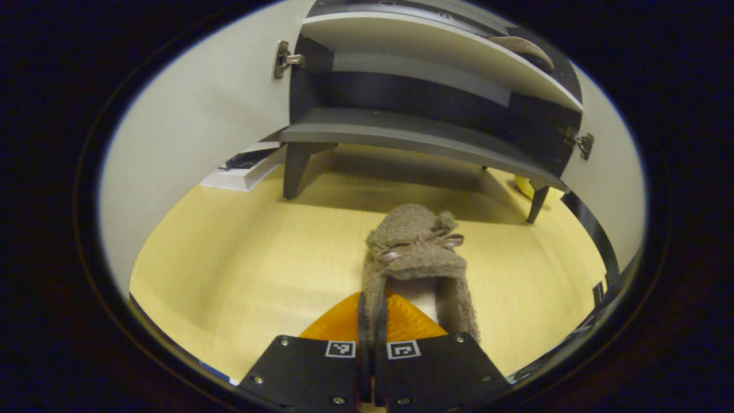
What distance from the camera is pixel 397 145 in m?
0.171

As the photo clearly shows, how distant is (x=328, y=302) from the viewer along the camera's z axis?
0.150 m

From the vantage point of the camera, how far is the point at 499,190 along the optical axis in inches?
13.92

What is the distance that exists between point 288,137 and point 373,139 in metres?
0.092

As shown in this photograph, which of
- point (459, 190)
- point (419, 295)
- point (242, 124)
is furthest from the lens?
point (459, 190)

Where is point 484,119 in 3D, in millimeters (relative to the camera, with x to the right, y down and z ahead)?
(293, -251, 338)

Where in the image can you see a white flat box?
[243, 175]

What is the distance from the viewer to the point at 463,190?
1.080 feet

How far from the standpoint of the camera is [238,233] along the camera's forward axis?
7.96 inches

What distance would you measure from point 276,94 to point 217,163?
4.01 inches

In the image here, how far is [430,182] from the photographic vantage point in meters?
0.337

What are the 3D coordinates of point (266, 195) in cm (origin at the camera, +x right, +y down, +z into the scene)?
(-16.5, -2.3, 26.8)

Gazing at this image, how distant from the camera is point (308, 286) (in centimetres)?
16.1

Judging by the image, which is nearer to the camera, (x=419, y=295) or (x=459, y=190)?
(x=419, y=295)

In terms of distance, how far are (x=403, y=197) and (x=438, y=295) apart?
0.593 ft

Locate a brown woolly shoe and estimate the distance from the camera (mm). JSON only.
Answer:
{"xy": [416, 252], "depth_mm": 124}

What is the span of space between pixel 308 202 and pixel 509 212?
378mm

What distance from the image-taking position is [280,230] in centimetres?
21.5

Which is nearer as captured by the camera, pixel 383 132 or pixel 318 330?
pixel 318 330
